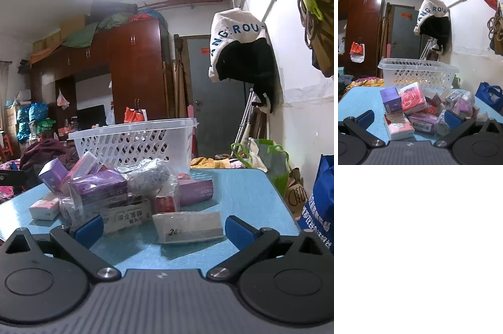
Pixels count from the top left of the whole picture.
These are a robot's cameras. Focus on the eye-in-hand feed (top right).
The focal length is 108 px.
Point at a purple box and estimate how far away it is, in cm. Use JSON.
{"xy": [391, 99], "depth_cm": 22.7}
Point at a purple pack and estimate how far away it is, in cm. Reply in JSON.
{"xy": [422, 123], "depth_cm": 22.3}
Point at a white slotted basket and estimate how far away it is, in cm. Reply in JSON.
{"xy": [417, 74], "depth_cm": 33.4}
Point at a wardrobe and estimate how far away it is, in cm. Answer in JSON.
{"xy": [362, 32], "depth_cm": 200.4}
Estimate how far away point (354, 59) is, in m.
2.126
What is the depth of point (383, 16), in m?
2.332
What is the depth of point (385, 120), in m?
0.228
